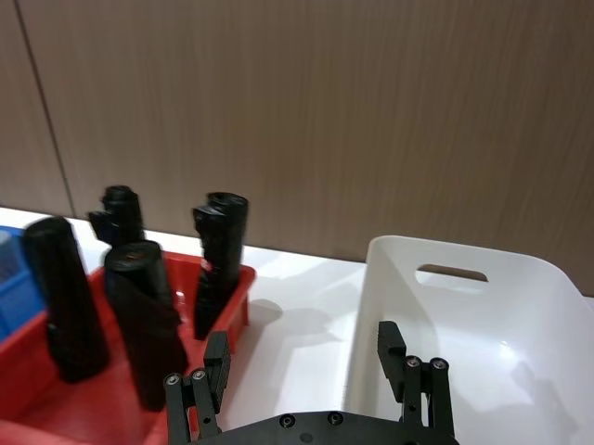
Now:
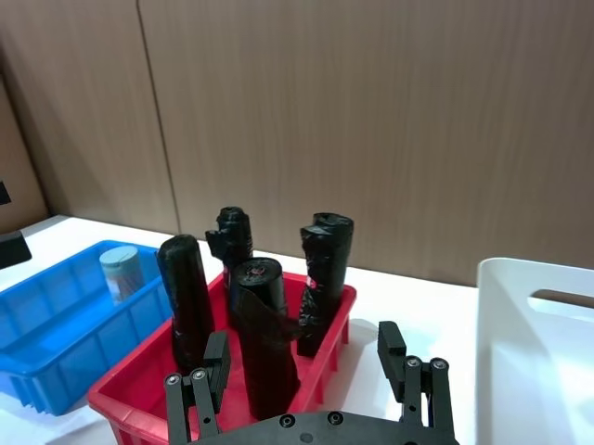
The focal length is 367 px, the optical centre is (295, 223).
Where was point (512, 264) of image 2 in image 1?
[400, 242]
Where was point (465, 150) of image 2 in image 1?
[363, 132]
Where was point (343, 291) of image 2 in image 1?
[241, 272]
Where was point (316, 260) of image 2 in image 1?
[211, 241]
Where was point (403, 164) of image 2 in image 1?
[306, 144]
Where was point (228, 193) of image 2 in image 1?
[125, 170]
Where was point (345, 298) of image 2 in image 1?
[243, 279]
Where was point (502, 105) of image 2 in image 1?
[396, 89]
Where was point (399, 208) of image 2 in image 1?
[303, 188]
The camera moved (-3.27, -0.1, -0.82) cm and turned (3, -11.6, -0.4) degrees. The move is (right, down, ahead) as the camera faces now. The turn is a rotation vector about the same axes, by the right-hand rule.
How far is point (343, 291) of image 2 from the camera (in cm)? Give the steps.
Match in image 1: (241, 272)
Lens distortion: small
Without the rotation = (241, 272) rotated by (-3, 11.6, 0.4) degrees = (315, 291)
Parallax in x = 315 - 343 = -28 px
Pixels from centre = 315 - 295 = 20 px
Depth = (focal length * move right - pixels from centre * move ahead) / parallax = (367 * (-3.27) - 20 * (-0.82)) / (-28) = (-1200.09 - (-16.4)) / (-28) = -1183.69 / (-28) = 42.3 cm
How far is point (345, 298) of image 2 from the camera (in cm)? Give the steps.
Match in image 1: (243, 279)
Lens distortion: small
Without the rotation = (243, 279) rotated by (-3, 11.6, 0.4) degrees = (317, 298)
Parallax in x = 317 - 345 = -28 px
Pixels from centre = 317 - 295 = 22 px
Depth = (focal length * move right - pixels from centre * move ahead) / parallax = (367 * (-3.27) - 22 * (-0.82)) / (-28) = (-1200.09 - (-18.04)) / (-28) = -1182.05 / (-28) = 42.2 cm
